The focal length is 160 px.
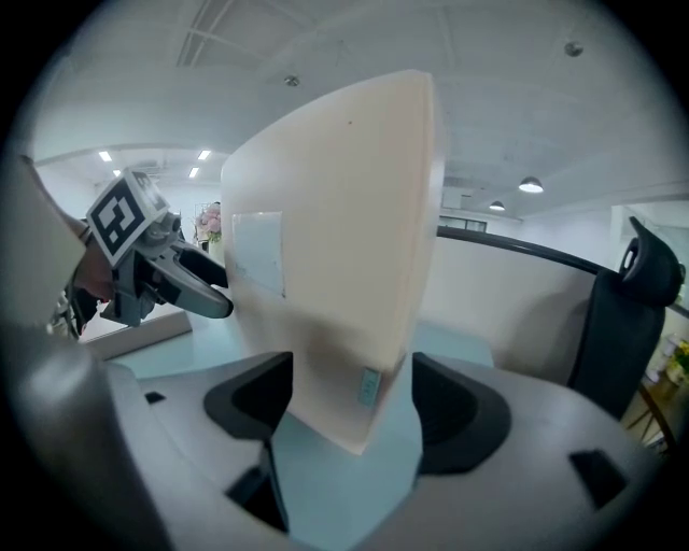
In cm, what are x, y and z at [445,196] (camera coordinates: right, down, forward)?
(345.1, -275.9, 517.2)

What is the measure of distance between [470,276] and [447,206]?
6341 mm

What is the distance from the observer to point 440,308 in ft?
1.39

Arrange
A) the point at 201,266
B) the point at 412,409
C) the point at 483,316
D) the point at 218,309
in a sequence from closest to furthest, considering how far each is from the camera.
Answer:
1. the point at 218,309
2. the point at 201,266
3. the point at 412,409
4. the point at 483,316

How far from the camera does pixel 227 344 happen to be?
28.1 centimetres

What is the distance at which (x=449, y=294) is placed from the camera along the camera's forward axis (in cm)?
40.6

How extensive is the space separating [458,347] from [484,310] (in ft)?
0.43

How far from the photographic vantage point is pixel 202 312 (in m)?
0.12

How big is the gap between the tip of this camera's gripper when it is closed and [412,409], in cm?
23.1

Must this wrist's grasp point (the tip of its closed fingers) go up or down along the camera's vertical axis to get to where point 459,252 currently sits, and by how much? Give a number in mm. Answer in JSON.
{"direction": "up", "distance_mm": 101}

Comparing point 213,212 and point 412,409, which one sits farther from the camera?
point 213,212

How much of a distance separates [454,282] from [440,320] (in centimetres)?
11.9

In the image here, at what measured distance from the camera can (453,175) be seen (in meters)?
4.80

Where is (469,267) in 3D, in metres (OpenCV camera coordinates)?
(0.308, -0.009, 0.366)

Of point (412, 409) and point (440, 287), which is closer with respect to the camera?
point (412, 409)

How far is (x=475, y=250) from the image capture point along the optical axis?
0.35 metres

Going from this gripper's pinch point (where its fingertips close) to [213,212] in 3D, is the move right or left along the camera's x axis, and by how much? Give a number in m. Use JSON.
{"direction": "left", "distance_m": 0.454}

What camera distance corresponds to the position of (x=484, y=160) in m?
3.20

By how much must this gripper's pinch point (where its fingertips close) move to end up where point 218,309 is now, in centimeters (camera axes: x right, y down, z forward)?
(-12.1, -1.6, 2.0)

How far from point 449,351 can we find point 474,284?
185mm

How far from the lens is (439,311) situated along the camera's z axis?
426mm

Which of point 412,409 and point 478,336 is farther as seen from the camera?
point 478,336

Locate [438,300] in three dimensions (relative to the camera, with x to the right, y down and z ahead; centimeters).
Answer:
(24.8, 8.5, 42.4)

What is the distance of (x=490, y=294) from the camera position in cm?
34.6

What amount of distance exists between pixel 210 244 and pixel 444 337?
0.80 metres

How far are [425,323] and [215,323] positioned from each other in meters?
0.58

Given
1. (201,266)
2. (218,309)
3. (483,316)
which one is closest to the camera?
(218,309)
